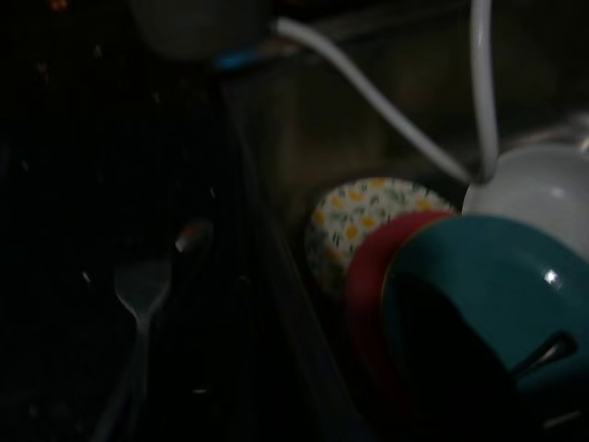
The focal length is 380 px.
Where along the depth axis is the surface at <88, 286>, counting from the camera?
195 millimeters
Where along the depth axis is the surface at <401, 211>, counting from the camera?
430 millimeters
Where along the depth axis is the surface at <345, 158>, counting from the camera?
430 millimeters
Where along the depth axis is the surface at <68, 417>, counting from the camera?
160 millimeters
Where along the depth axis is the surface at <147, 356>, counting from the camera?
167 millimeters
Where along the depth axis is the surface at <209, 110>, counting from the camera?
274 millimeters
